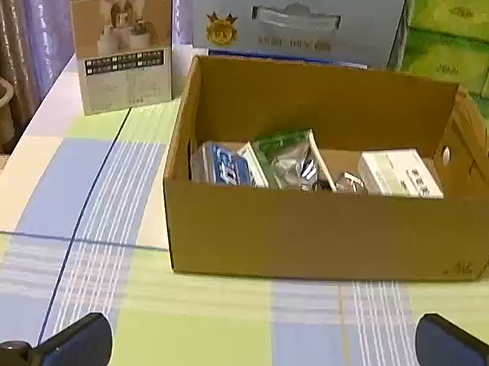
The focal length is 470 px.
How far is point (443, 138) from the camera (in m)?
0.588
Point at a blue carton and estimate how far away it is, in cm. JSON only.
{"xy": [300, 6], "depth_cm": 55.5}
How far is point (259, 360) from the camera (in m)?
0.404
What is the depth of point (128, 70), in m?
0.601
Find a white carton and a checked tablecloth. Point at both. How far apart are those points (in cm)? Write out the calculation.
White carton: at (400, 175), depth ≈ 49.8 cm
Checked tablecloth: at (206, 362), depth ≈ 39.7 cm
Offset in the image plane ≈ 26.6 cm
Depth offset = 49.8 − 39.7 = 10.1 cm
Total distance = √(offset in the image plane² + depth offset²) = √(26.6² + 10.1²) = 28.5 cm
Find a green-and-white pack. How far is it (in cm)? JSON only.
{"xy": [287, 150], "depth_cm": 53.7}
